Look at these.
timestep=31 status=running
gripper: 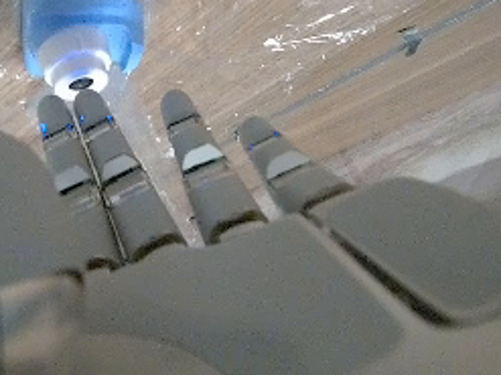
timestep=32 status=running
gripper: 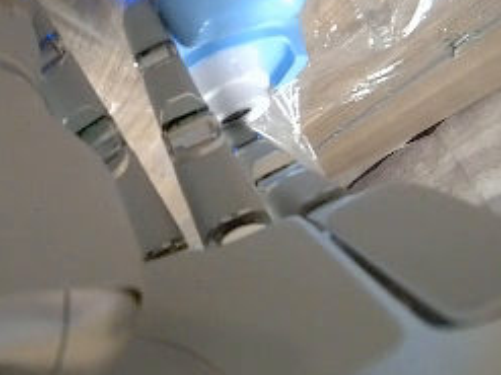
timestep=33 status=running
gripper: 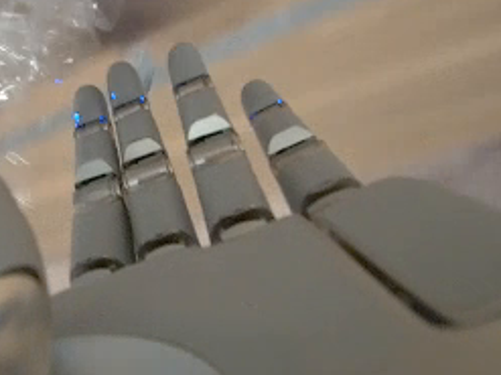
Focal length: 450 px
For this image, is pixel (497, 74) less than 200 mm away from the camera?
no

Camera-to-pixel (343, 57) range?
322 mm

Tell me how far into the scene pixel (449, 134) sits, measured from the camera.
466 mm

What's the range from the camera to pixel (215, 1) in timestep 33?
235 mm

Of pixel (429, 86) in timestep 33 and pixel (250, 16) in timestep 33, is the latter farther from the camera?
no

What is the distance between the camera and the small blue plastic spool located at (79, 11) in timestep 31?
182 mm

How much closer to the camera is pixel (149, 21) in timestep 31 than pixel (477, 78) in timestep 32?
105 mm

